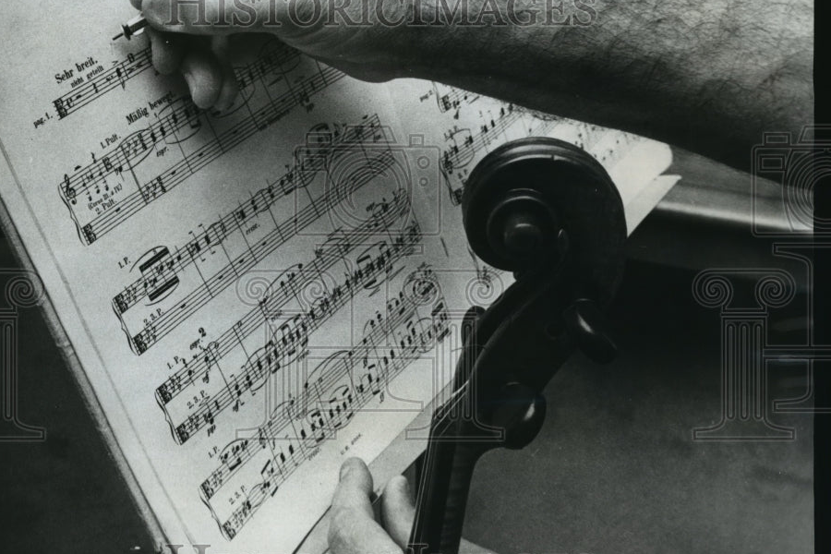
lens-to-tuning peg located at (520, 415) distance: 55.7 cm
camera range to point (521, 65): 57.4 cm
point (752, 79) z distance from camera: 58.3 cm
